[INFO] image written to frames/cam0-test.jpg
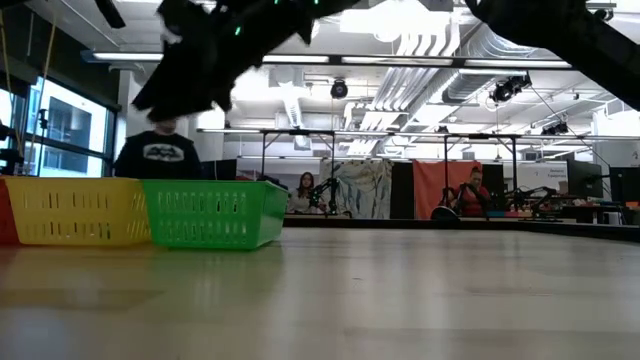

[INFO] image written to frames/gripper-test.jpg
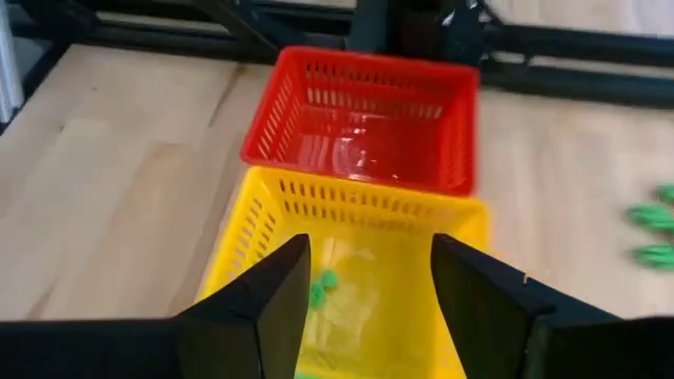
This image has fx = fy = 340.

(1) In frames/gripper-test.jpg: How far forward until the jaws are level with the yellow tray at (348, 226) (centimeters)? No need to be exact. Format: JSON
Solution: {"value_cm": 13}
